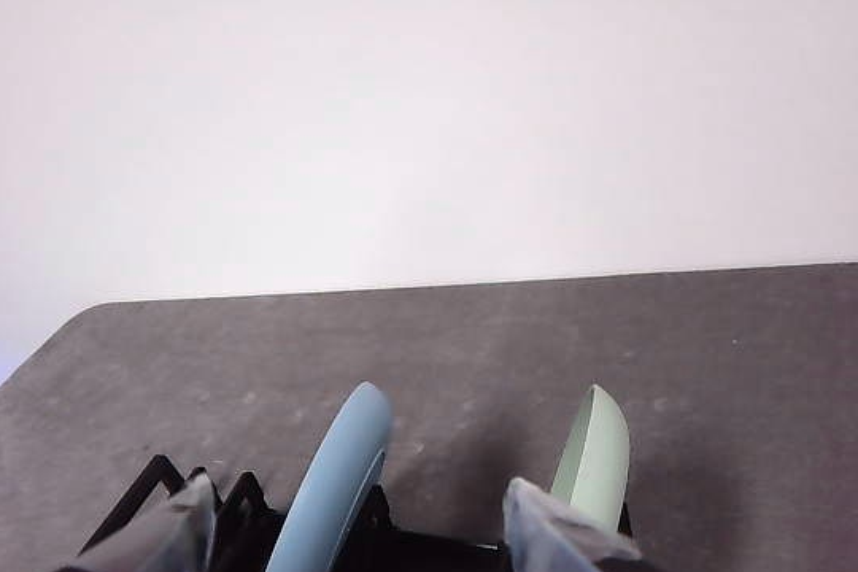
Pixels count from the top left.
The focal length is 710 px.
Prompt: If x were measured leftward from the right edge, which of the green plate at (602,463) and the image centre would have the higher x, the centre or the object?
Response: The centre

Prompt: Which way should the camera pan to bring the green plate at (602,463) to the middle of the frame: right or left?
Response: Right

